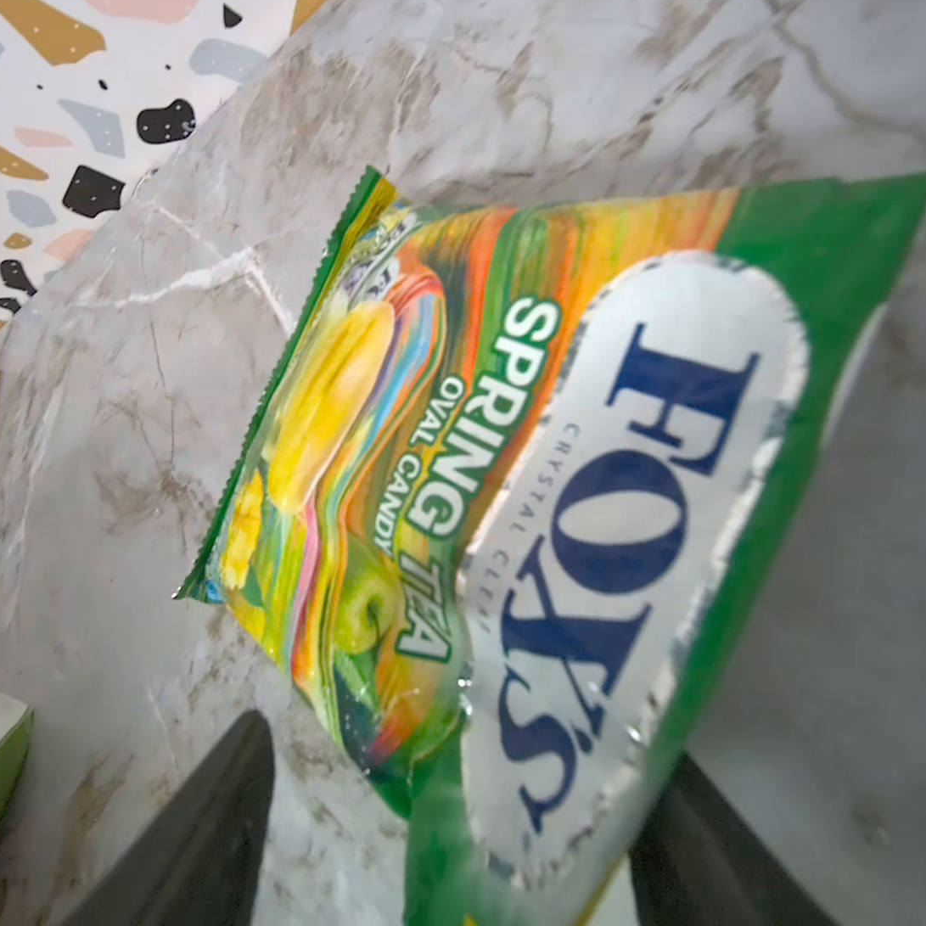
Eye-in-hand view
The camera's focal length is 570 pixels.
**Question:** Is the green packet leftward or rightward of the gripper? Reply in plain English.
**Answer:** The green packet? right.

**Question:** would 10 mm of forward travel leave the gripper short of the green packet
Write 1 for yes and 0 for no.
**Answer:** 1

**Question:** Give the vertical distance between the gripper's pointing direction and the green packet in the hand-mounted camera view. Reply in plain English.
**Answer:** You need 41 mm up.

